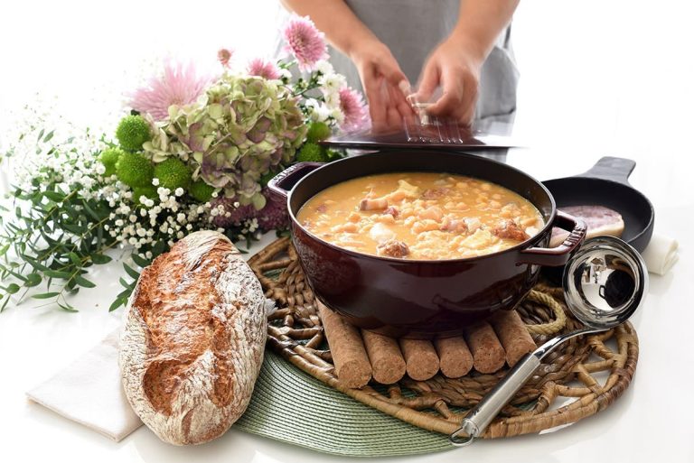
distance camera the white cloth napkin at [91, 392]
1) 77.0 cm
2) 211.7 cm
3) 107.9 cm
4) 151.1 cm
3)

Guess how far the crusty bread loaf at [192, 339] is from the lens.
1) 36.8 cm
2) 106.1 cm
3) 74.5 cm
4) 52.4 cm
2)

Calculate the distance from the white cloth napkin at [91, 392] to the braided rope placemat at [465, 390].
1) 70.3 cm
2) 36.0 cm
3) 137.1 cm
2)

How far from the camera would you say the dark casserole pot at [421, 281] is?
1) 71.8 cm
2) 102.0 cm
2)

